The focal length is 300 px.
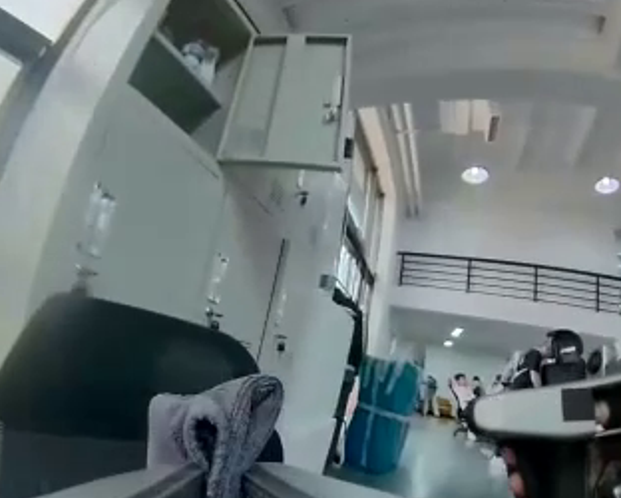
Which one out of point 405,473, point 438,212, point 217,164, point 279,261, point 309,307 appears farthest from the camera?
point 438,212

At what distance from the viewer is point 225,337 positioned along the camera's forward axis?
0.438 metres

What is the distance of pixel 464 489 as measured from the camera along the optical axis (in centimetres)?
208.1

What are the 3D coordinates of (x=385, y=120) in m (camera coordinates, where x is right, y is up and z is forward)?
(1.318, 2.185, 5.348)

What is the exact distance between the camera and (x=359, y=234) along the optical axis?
4.798 m

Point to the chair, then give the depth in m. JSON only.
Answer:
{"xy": [84, 379], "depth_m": 0.253}

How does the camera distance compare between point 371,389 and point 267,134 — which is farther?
point 371,389

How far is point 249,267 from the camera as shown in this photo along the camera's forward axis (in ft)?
2.448

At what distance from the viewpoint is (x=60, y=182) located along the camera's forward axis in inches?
12.63

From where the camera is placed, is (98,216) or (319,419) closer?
(98,216)

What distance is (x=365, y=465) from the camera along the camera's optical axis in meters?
2.124

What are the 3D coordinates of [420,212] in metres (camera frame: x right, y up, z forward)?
(2.563, 0.883, 7.362)

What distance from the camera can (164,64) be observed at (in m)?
0.592

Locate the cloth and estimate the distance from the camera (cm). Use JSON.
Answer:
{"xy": [225, 409], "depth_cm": 8.7}

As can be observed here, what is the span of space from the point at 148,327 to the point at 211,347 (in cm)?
10.0

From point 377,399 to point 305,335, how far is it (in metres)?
1.613

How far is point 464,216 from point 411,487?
6217mm

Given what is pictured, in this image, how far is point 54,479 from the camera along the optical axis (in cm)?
20.4

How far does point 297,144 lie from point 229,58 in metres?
0.402
